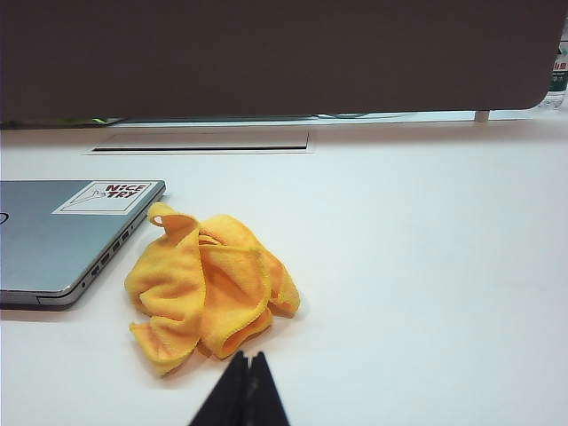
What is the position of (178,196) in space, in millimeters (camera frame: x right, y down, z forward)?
(-145, -20, 531)

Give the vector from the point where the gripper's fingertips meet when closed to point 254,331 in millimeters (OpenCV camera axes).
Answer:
(-17, 52, 204)

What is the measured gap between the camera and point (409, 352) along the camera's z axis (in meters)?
0.289

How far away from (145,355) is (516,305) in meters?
0.291

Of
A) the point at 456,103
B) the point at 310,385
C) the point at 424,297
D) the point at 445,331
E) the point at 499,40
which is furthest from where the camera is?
the point at 456,103

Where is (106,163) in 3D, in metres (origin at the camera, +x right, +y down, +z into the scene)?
(-0.293, -0.077, 0.649)

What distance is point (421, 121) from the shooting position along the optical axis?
0.772 meters

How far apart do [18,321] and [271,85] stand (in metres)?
0.555

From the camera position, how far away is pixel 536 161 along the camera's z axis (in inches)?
22.76

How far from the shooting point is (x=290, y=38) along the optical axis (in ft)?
2.280

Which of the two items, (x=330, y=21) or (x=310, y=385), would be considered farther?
(x=330, y=21)

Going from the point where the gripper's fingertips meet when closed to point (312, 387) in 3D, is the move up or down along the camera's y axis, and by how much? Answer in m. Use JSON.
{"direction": "down", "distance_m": 0.079}

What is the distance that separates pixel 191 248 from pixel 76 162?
0.432 m

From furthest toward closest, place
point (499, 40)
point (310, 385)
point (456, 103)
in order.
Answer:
1. point (456, 103)
2. point (499, 40)
3. point (310, 385)

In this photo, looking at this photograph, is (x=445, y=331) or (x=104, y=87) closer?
(x=445, y=331)

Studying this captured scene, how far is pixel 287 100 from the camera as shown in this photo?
75.8 centimetres

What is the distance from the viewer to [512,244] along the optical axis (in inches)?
15.80

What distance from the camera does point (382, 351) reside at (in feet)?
0.955

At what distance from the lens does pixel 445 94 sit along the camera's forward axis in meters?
0.726

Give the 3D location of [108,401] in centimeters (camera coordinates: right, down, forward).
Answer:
(-11.8, 12.4, 26.5)

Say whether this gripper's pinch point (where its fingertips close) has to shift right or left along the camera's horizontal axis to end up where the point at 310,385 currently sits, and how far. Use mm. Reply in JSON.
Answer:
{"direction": "right", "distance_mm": 23}

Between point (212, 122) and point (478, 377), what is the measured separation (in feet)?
2.264

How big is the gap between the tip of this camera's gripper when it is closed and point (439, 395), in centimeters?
20.9

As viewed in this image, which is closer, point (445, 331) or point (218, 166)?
point (445, 331)

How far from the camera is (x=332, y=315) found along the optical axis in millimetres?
325

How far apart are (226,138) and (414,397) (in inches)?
22.38

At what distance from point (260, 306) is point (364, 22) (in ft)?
1.814
